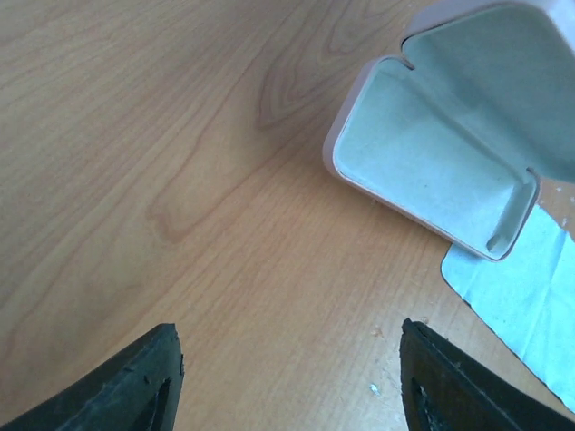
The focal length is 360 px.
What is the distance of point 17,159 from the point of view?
0.539 feet

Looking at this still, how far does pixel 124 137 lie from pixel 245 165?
0.067 m

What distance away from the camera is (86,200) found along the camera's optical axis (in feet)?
0.556

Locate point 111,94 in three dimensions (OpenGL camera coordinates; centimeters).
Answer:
(-9.7, 6.7, -19.4)

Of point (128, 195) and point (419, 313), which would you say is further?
point (419, 313)

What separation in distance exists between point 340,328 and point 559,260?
0.215 meters

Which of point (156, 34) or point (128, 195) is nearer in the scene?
point (128, 195)

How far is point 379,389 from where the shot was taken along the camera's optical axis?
19.1 centimetres

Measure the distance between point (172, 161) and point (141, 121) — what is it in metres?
0.029

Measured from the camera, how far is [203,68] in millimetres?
224

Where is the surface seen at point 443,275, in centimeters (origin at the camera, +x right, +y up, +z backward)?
(10.5, -4.0, -23.7)

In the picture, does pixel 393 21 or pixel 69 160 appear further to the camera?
pixel 393 21

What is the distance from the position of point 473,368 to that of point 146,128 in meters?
0.187

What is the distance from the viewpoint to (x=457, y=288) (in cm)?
23.7

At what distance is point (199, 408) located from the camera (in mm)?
156

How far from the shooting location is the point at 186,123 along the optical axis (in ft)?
0.674

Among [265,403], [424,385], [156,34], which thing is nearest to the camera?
[424,385]

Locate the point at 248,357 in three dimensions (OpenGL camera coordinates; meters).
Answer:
(-0.019, -0.069, -0.172)

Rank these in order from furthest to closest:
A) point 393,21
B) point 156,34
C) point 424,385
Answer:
point 393,21, point 156,34, point 424,385

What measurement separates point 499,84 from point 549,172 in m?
0.099

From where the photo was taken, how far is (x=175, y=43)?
0.223 meters

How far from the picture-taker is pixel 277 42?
258 millimetres

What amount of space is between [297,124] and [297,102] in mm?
19
